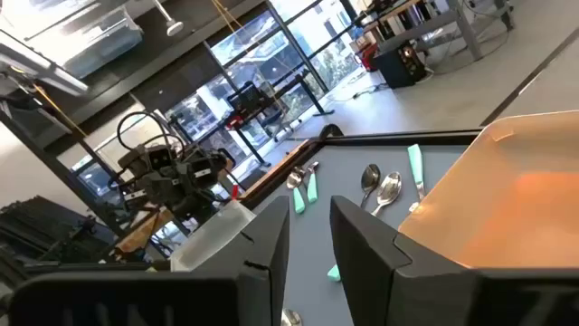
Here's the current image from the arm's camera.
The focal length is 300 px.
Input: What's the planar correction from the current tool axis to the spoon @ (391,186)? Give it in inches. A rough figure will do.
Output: 5 in to the right and 5 in down.
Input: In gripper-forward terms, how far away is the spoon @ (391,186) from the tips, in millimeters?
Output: 292 mm.
